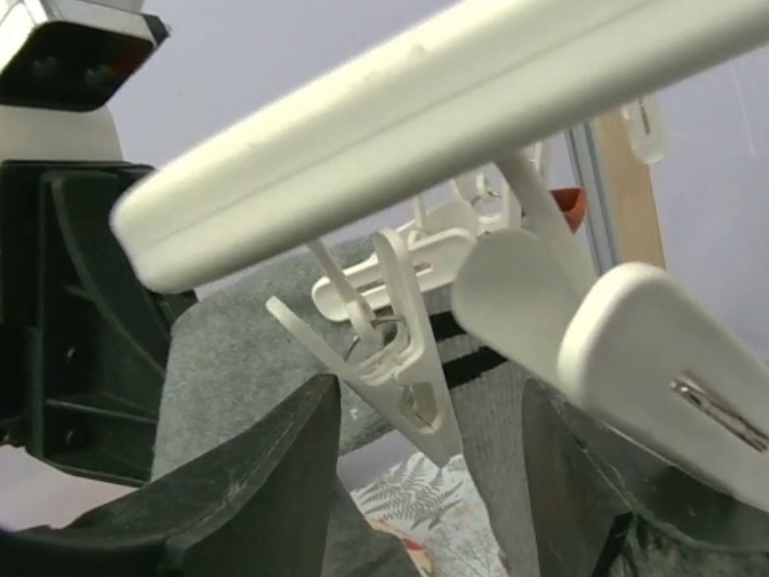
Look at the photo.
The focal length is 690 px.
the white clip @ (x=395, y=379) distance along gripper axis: 0.8 cm
